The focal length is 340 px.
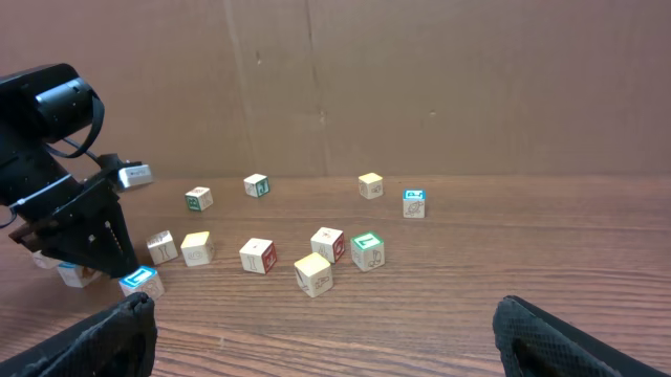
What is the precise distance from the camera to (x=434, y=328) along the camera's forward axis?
1.015 feet

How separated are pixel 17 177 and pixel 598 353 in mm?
424

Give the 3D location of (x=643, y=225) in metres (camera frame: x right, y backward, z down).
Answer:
(0.384, -0.416, 0.048)

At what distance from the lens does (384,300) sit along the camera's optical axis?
1.144ft

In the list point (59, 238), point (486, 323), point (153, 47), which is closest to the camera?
point (486, 323)

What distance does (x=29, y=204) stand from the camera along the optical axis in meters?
0.318

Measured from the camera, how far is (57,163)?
1.122ft

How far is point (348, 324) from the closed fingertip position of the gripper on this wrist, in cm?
25.0

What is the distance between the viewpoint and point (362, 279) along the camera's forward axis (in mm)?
380

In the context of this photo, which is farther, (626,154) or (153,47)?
(153,47)

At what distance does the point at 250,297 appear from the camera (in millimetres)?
371

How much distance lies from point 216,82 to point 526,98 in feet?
1.755

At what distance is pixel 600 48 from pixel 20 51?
3.520 feet

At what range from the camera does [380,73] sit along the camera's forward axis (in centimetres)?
56.3

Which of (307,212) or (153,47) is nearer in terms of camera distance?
(307,212)

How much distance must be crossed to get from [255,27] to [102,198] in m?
0.377

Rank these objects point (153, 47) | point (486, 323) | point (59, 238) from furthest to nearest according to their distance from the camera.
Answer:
1. point (153, 47)
2. point (59, 238)
3. point (486, 323)

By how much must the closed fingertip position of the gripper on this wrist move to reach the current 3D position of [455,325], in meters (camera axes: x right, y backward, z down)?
(0.113, -0.215, 0.092)

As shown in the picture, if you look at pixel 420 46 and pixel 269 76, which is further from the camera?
pixel 269 76

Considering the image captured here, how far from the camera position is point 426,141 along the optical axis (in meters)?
0.595

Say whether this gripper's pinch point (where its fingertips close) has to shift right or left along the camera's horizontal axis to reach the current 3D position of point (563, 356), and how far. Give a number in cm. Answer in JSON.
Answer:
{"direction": "right", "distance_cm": 4.8}

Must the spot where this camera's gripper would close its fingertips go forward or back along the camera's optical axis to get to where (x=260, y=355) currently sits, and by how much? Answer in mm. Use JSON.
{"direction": "forward", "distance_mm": 207}

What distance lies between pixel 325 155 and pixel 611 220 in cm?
44.0

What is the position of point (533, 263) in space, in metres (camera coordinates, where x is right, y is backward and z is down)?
(0.222, -0.373, 0.084)

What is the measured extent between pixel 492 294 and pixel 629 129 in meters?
0.402

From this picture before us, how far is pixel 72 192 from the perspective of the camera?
33.9 cm

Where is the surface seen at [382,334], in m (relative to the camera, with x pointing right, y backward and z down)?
(0.045, -0.309, 0.135)
